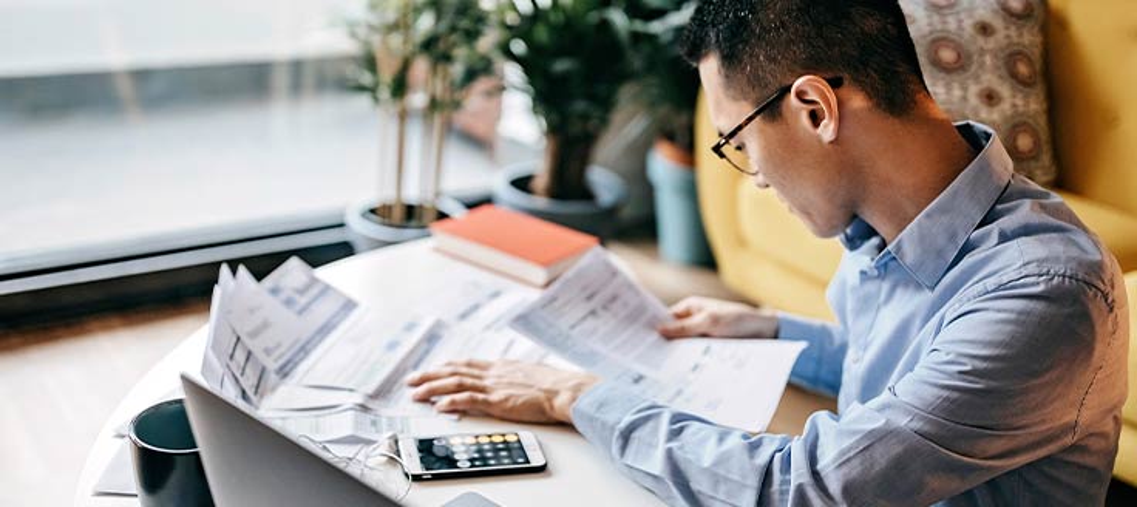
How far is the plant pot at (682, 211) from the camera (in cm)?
313.3
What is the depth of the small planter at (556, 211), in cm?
297.5
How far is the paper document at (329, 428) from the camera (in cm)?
124.7
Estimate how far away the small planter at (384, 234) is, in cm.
274.8
